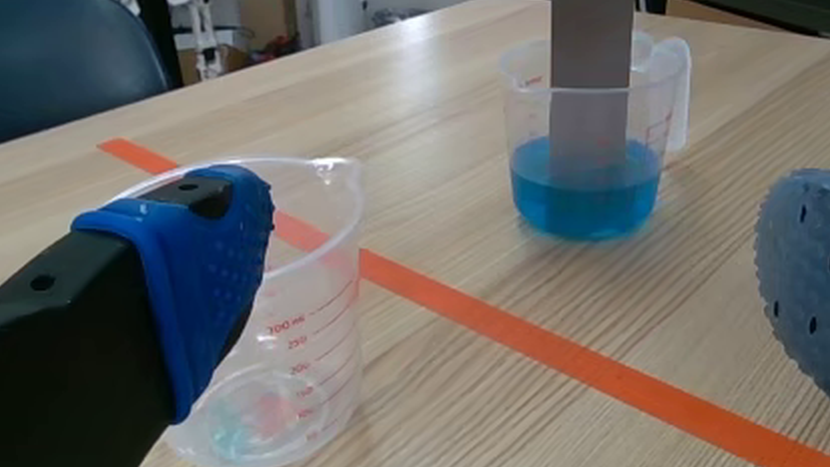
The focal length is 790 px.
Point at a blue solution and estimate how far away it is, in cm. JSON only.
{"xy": [614, 199], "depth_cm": 39.1}
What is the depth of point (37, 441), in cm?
7.9
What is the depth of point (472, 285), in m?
0.375
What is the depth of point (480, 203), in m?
0.453
